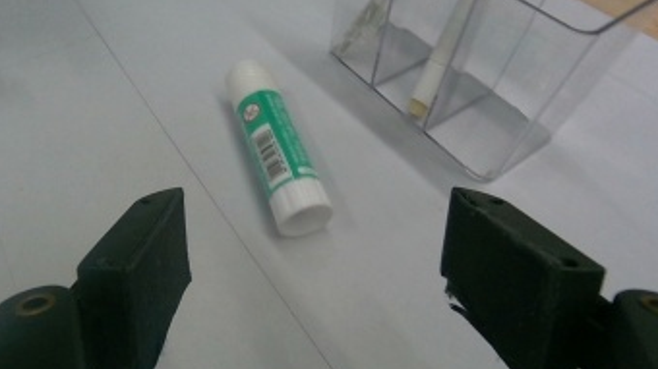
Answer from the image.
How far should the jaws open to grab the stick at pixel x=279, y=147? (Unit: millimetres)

21 millimetres.

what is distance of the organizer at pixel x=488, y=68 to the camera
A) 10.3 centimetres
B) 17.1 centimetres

B

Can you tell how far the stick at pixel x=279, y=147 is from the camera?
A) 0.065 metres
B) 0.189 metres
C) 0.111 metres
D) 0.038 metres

B

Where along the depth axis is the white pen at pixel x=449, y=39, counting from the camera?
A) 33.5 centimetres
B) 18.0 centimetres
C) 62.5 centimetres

B

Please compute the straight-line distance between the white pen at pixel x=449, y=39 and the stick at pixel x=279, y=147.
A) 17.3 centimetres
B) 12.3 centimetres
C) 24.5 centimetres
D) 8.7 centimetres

D

